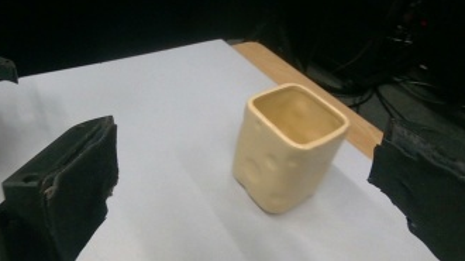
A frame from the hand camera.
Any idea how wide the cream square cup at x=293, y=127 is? 9.8 cm
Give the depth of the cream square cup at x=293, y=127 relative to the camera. 35.0 cm
